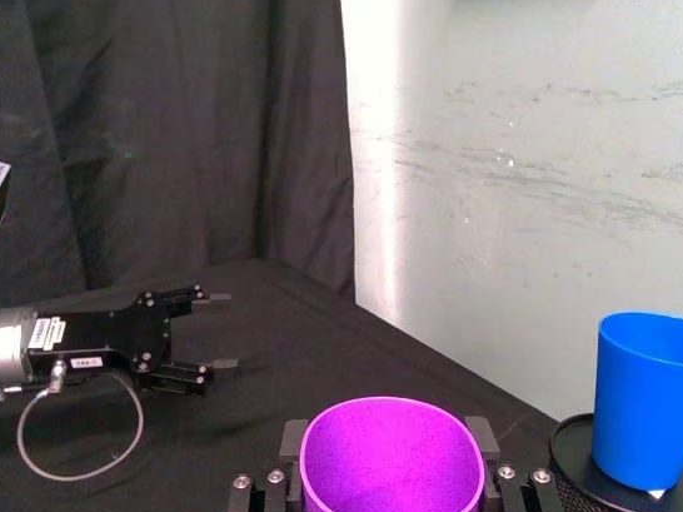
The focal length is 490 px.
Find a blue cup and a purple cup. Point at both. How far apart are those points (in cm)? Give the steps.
Blue cup: pixel (664, 366), depth ~ 22.8 cm
Purple cup: pixel (392, 466), depth ~ 16.7 cm
Gap in the image plane ~ 13.4 cm
Depth gap = 22.8 - 16.7 = 6.1 cm
Total distance = sqrt(gap in the image plane**2 + depth gap**2) = sqrt(13.4**2 + 6.1**2) = 14.7 cm
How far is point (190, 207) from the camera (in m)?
0.828
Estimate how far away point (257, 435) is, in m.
0.453
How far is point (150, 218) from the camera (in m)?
0.803
